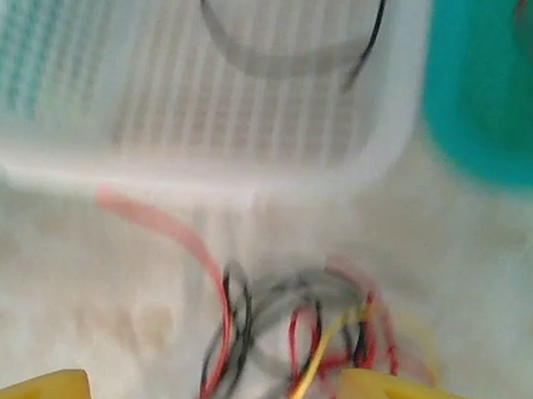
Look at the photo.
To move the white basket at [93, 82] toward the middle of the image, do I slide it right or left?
Right

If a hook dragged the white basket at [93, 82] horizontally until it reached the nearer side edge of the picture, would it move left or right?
Left

